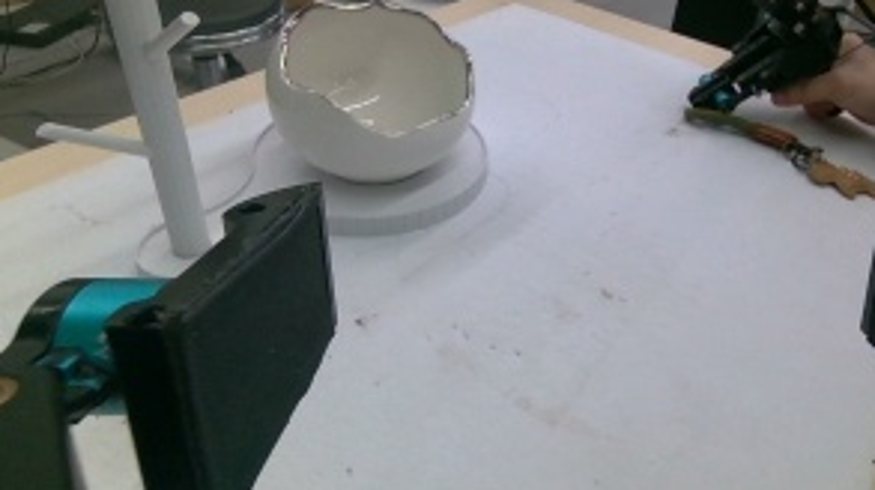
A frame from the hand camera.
Input: Would a 7 centimeters slot accommodate the bowl widthwise?
Output: No
